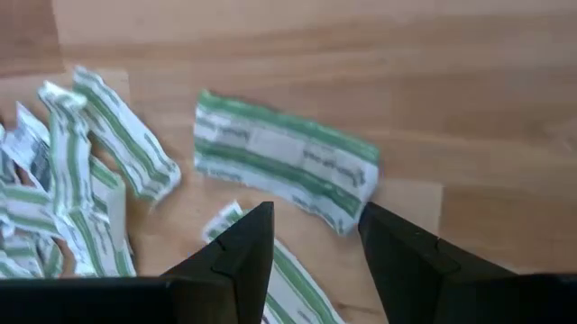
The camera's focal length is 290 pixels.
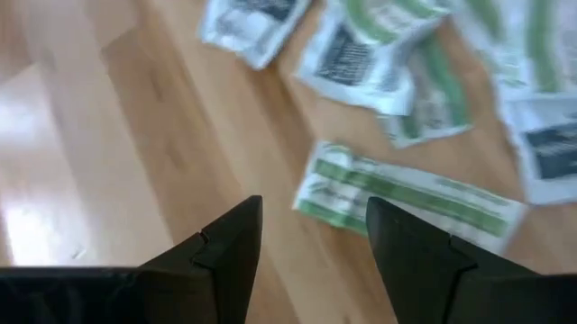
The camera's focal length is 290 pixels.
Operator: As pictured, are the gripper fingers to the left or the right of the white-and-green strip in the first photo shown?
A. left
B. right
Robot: B. right
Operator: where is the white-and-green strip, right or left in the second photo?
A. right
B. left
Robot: A. right
